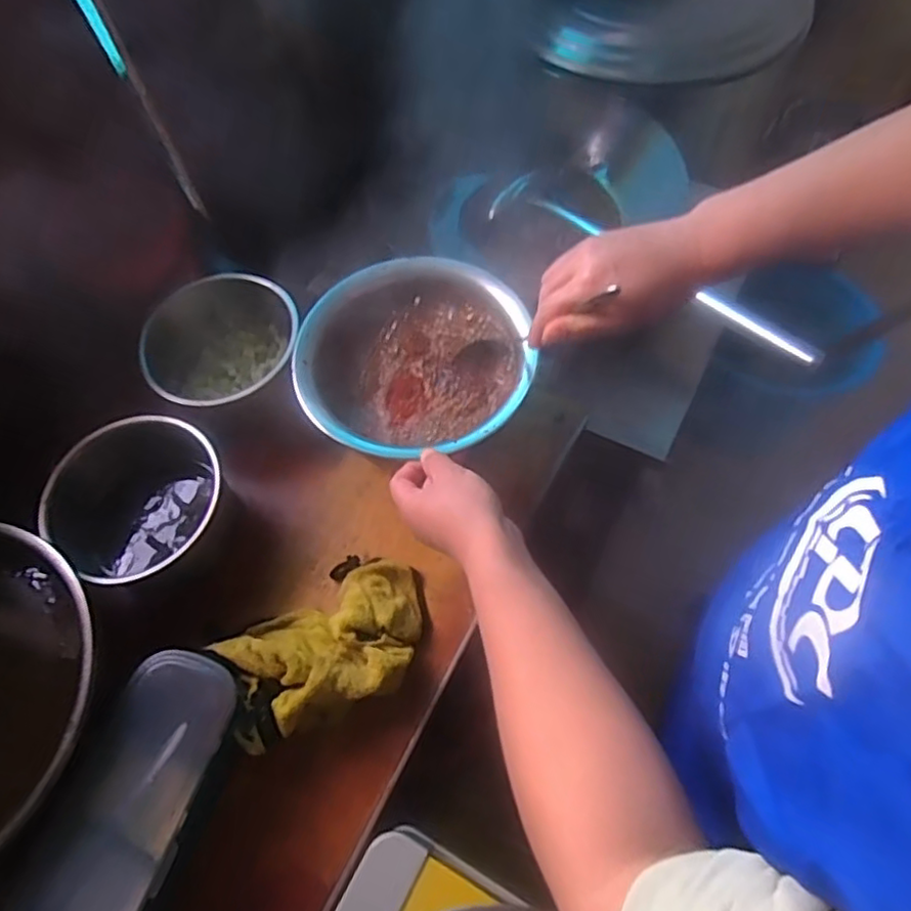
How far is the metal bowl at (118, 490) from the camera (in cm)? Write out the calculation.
Endpoints: (39, 498), (219, 498)
Physical span ≈ 16.7 cm
Apparent span = 219 − 39 = 180 px
Focal length ≈ 650 px
Depth = focal length × physical span ÷ apparent span = 650 × 16.7 ÷ 180 = 60.3 cm
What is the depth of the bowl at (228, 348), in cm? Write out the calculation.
Endpoints: (139, 340), (295, 340)
Physical span ≈ 16.2 cm
Apparent span = 295 − 139 = 156 px
Depth = focal length × physical span ÷ apparent span = 650 × 16.2 ÷ 156 = 67.5 cm
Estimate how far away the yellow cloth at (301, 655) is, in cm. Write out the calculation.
Endpoints: (240, 687), (423, 599)
Physical span ≈ 17.2 cm
Apparent span = √((423 − 240)² + (687 − 599)²) = 203 px
Depth = focal length × physical span ÷ apparent span = 650 × 17.2 ÷ 203 = 55.1 cm
